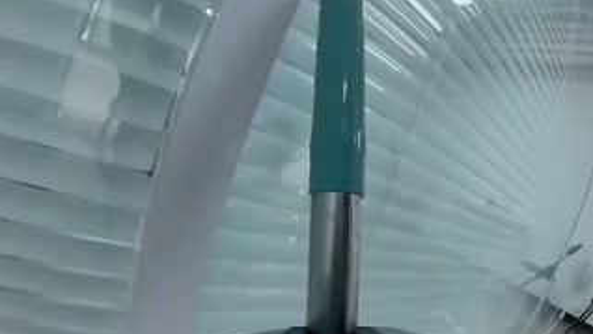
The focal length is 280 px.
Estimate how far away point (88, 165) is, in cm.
11.4
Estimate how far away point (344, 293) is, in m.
0.099
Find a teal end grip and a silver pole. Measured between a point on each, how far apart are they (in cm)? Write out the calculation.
Teal end grip: at (336, 133), depth ≈ 10.2 cm
Silver pole: at (332, 297), depth ≈ 9.8 cm
Difference in the image plane ≈ 6.0 cm
Depth difference = 10.2 − 9.8 = 0.4 cm
Straight-line distance = √(difference in the image plane² + depth difference²) = √(6.0² + 0.4²) = 6.0 cm
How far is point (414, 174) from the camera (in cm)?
26.3
